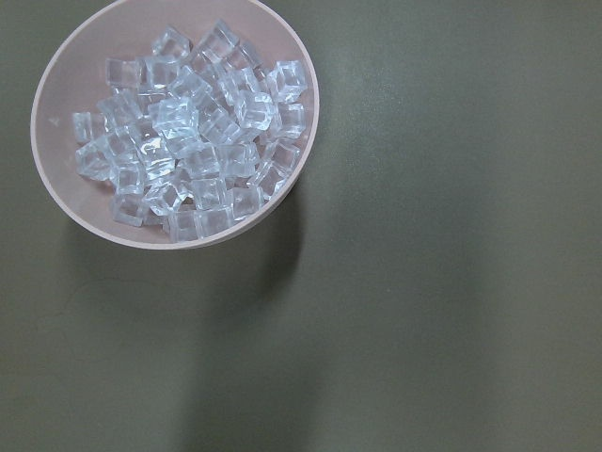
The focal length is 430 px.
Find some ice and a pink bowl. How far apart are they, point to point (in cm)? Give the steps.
Ice: at (287, 84), depth ~ 31.7 cm
Pink bowl: at (122, 30), depth ~ 33.7 cm
Offset across the image ~ 13.7 cm
Depth offset = 33.7 - 31.7 = 2.0 cm
Distance = sqrt(offset across the image**2 + depth offset**2) = sqrt(13.7**2 + 2.0**2) = 13.8 cm
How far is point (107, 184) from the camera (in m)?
0.343
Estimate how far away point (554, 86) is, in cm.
39.5
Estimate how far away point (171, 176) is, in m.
0.333
